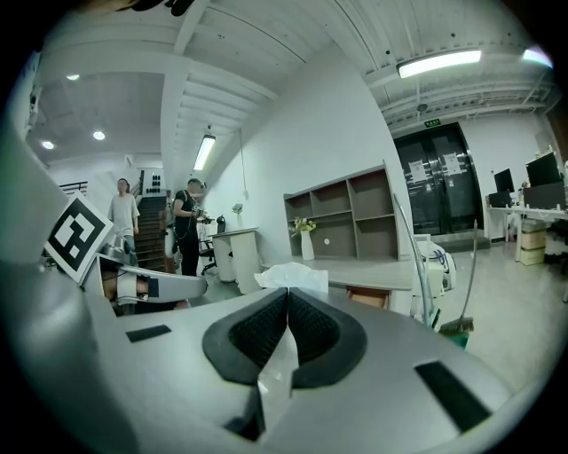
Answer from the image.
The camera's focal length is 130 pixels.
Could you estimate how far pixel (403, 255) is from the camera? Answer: 69.3 cm
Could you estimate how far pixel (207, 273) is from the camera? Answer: 249.8 cm
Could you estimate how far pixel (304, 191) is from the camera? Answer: 110.2 cm
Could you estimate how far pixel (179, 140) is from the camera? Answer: 198.8 cm
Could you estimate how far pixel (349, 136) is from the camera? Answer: 88.0 cm
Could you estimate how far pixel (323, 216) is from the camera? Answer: 108.1 cm
